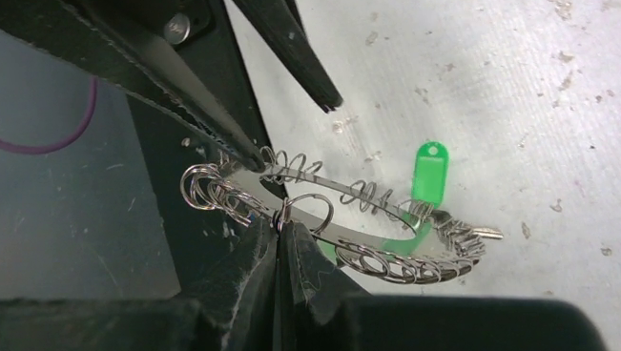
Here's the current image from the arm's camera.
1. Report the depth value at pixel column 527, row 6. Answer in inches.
11.0
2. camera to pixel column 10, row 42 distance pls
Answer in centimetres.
49.6
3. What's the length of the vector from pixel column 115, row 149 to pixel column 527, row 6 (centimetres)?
38.5
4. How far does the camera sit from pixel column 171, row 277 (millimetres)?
395
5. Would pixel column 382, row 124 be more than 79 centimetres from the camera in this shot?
No.
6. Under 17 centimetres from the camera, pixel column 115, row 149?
No.
